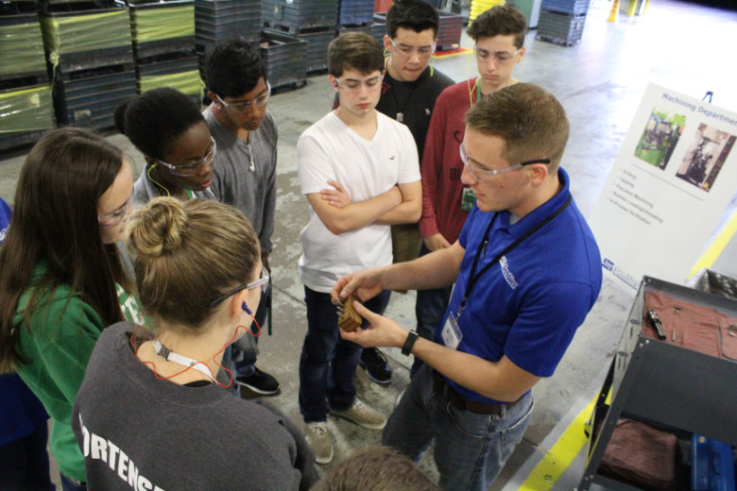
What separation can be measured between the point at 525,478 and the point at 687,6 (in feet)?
75.0

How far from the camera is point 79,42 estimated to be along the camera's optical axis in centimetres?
571

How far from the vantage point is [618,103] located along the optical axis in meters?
9.35

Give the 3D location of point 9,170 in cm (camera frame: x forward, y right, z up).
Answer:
(540, -368, 77)

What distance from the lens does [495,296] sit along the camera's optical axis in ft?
6.02

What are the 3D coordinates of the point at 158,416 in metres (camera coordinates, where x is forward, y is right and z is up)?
(1.14, -0.46, -0.37)

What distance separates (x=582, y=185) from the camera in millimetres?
6520

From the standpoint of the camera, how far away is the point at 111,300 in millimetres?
1683

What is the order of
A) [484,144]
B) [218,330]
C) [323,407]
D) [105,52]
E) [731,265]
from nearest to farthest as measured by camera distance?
[218,330]
[484,144]
[323,407]
[731,265]
[105,52]

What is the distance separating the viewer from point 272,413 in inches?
51.6

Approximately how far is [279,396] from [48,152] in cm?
219

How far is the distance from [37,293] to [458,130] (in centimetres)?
217

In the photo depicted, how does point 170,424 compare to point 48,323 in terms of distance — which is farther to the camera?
point 48,323

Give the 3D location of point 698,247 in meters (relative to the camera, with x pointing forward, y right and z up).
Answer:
(3.74, 2.35, -0.02)

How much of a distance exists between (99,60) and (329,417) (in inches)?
197

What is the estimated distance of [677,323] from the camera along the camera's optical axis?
99.9 inches

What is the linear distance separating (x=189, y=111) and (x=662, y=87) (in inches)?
136

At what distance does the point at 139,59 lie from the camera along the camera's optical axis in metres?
6.42

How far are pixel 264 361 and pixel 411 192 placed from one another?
169 cm

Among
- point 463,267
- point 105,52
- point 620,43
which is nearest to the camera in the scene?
point 463,267

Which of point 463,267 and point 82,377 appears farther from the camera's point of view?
point 463,267

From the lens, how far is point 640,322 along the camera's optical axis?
2.56 meters

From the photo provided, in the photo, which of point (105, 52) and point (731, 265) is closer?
point (731, 265)
